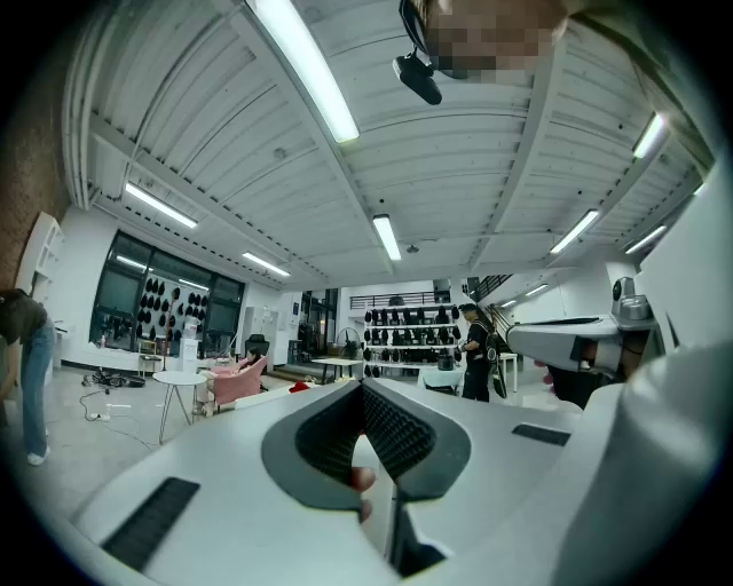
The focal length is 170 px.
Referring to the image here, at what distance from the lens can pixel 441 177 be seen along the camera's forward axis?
1.677 metres

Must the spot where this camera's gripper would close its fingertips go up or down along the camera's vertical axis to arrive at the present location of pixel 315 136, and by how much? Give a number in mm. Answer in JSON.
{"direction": "up", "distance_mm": 1325}

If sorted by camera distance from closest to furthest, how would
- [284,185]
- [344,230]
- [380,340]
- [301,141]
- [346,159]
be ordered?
1. [301,141]
2. [346,159]
3. [284,185]
4. [344,230]
5. [380,340]

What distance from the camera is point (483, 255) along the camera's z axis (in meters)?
3.007

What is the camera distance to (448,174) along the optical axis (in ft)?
5.308

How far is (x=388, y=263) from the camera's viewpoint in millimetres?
3658

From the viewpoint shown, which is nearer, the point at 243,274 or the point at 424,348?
the point at 424,348

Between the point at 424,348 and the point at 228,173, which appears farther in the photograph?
the point at 424,348

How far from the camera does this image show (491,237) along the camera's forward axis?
2422 mm

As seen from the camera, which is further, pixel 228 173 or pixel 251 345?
pixel 251 345

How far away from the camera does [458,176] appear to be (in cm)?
162.3

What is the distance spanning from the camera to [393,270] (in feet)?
13.551

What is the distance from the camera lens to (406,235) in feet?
9.389

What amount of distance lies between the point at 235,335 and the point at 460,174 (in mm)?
5824

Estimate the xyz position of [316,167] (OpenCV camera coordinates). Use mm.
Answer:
(-510, -1368, 1604)

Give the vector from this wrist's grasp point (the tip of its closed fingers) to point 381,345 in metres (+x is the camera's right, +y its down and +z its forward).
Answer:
(0.391, 1.085, 3.494)

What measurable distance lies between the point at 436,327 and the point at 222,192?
4.245m

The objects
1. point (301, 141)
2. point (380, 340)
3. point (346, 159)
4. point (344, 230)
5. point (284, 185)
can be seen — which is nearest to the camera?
point (301, 141)

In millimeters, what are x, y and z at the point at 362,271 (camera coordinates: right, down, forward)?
(-25, -547, 4507)

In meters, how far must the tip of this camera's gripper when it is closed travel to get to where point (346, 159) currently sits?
2.028

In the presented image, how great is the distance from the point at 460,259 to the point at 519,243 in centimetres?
130.8

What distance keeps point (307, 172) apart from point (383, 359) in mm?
3495

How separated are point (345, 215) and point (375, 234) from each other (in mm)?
529

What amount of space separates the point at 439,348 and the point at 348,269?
110.91 inches

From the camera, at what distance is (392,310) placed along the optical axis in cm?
366.1

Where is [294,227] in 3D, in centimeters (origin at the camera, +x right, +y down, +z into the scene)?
(-113.7, -108.8, 264.8)

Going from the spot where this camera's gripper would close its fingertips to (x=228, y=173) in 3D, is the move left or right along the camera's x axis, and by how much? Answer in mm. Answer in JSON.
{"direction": "left", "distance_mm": 1608}
